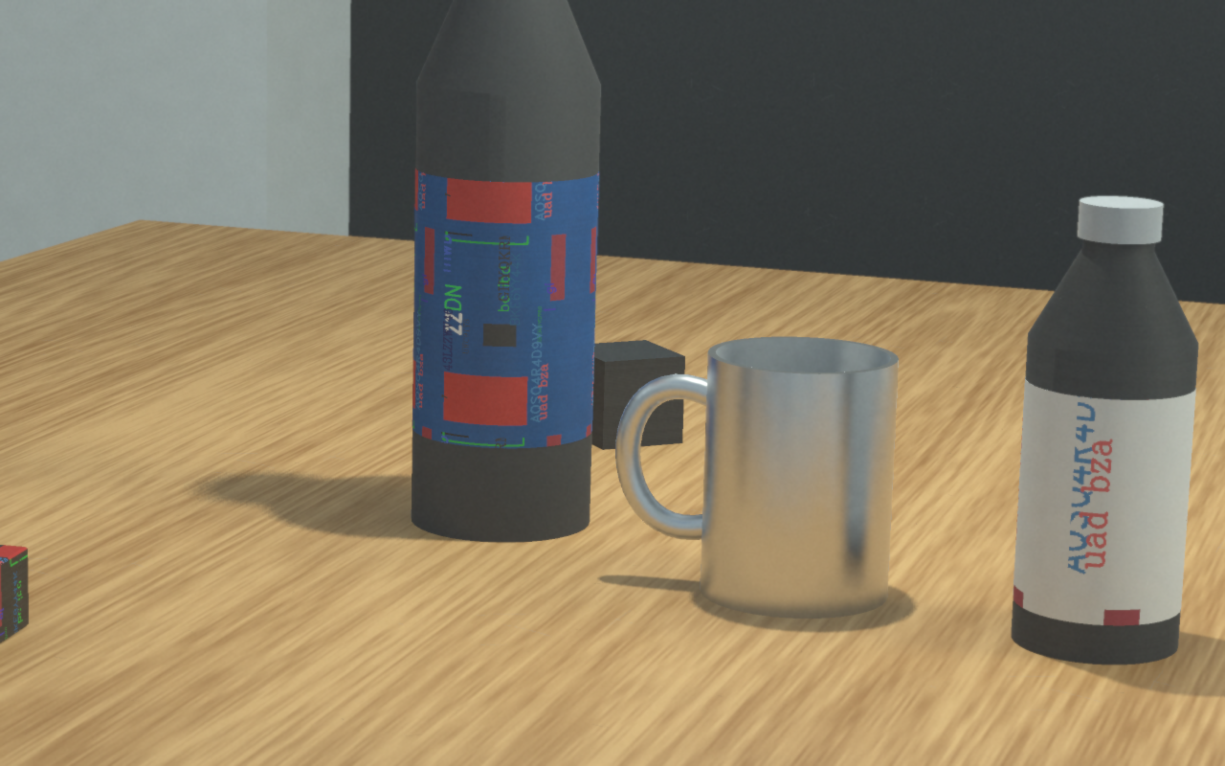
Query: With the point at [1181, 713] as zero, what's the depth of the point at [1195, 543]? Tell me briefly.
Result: Around 0.230 meters deeper.
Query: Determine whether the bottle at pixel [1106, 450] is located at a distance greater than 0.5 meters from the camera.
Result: Yes
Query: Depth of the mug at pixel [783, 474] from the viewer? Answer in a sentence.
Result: The mug at pixel [783, 474] sits about 1.129 meters away.
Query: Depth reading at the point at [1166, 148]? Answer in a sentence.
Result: That's 4.658 meters.
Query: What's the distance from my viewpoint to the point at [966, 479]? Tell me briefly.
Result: 1.369 meters from the camera.
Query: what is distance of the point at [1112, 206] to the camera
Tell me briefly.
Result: Roughly 1.076 meters from the viewpoint.
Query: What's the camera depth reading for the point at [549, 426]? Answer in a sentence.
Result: The depth is 1.233 meters.
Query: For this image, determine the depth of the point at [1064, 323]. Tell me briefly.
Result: About 1.079 meters.
